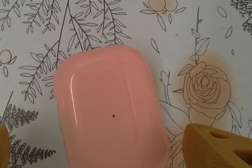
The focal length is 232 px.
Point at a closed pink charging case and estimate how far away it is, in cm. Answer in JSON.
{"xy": [111, 124], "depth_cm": 9.4}
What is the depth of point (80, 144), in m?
0.093
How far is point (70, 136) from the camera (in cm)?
9.5
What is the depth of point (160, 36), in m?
0.125
